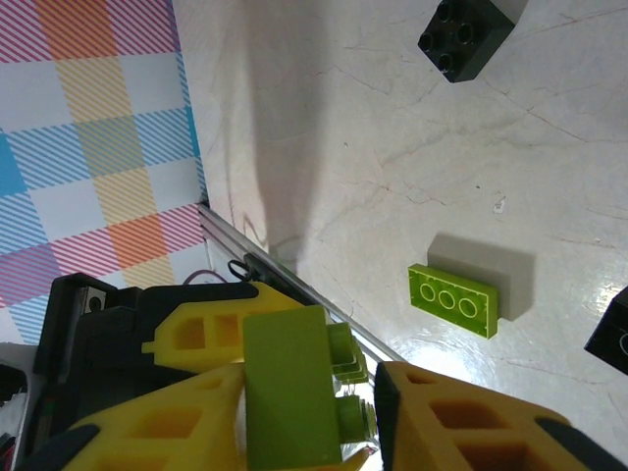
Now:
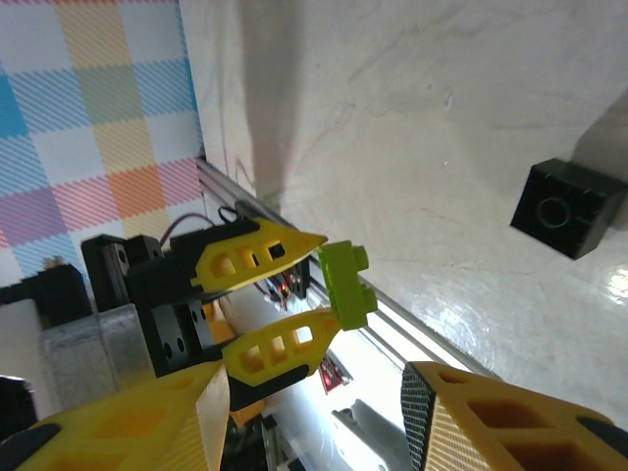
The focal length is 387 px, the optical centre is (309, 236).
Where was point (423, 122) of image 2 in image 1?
[470, 218]
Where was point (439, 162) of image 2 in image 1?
[488, 259]
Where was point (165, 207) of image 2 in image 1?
[167, 254]
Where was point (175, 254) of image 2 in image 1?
moved
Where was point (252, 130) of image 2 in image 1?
[265, 190]
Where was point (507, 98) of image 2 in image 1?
[571, 214]
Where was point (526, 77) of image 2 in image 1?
[594, 197]
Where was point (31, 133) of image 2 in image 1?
[30, 190]
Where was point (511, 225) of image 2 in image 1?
[585, 349]
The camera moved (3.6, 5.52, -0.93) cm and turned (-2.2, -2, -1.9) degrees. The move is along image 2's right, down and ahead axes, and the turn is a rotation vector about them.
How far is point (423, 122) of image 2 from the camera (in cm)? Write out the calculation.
Same point in image 1: (470, 218)
Lens distortion: small
Corrected for the turn = (470, 218) rotated by (2.2, 2, 1.9) degrees = (487, 208)
Parallax in y = 208 - 122 = 86 px
Pixels from centre = 208 - 236 = -28 px
Depth = (focal length × move down - pixels from centre × move ahead) / parallax = (387 × 5.52 - (-28) × (-0.93)) / 86 = (2136.24 - 26.04) / 86 = 2110.2 / 86 = 24.5 cm
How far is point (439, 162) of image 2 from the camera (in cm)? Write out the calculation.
Same point in image 1: (488, 259)
Lens distortion: small
Corrected for the turn = (488, 259) rotated by (2.2, 2, 1.9) degrees = (504, 251)
Parallax in y = 251 - 162 = 89 px
Pixels from centre = 251 - 236 = 15 px
Depth = (focal length × move down - pixels from centre × move ahead) / parallax = (387 × 5.52 - 15 × (-0.93)) / 89 = (2136.24 - (-13.95)) / 89 = 2150.19 / 89 = 24.2 cm
